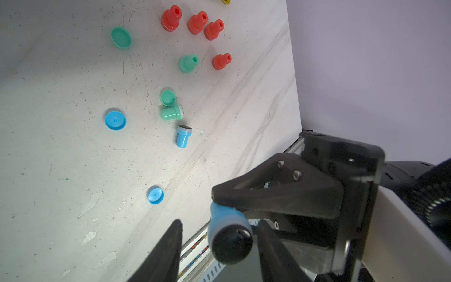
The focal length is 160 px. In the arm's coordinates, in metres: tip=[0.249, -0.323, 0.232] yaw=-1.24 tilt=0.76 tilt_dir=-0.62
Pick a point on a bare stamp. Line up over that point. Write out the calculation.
Bare stamp: at (226, 219)
Where the gripper would land: (222, 228)
Offset right in the picture: about 0.001 m
Offset up in the picture: about 0.007 m
Picture right, in the arm's axes = (cos(yaw), sin(yaw)) = (cos(-1.24), sin(-1.24)) = (0.325, -0.946)
Picture up, in the arm's axes = (-sin(yaw), cos(yaw)) = (0.946, 0.325)
Move = offset right * picture right + offset up * picture up = 0.001 * (0.325, -0.946) + 0.007 * (0.946, 0.325) = (0.007, 0.001) m
Target = tip + move = (0.249, -0.323) + (0.007, 0.001) = (0.256, -0.322) m
Distance to move = sqrt(0.007^2 + 0.001^2) = 0.007 m
Lined up already (within 0.02 m)? 0.007 < 0.02, so yes
